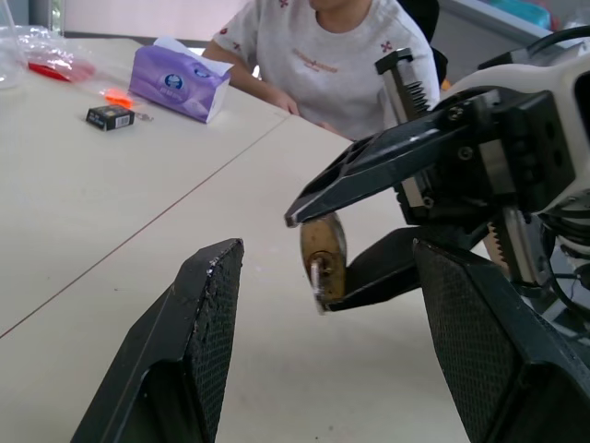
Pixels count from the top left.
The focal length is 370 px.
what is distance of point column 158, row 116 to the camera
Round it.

About 49 cm

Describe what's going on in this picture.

Across a pale tabletop, a second robot gripper holds a small brass-coloured object in front of the camera's own open black fingers. A person sits at the far side of the table, near a pack of tissues, a little black box and some clear plastic packaging.

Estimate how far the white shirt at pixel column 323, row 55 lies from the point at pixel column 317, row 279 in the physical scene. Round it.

About 82 cm

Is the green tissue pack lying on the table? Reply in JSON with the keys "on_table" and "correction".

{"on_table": true, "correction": "The tissue pack is purple, not green."}

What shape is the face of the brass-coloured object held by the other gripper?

It's a rounded, elongated oval.

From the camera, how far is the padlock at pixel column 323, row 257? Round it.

About 13 cm

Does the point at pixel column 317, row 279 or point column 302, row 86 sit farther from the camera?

Point column 302, row 86

